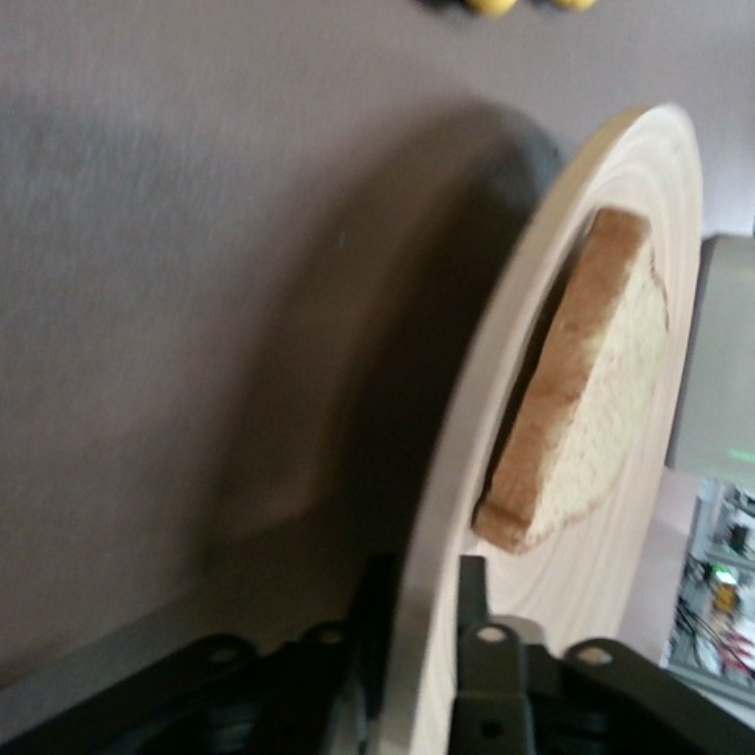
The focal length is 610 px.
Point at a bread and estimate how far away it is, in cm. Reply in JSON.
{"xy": [584, 405], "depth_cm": 17.8}
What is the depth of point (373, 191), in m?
0.156
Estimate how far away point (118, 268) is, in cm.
10.1
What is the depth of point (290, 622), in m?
0.159
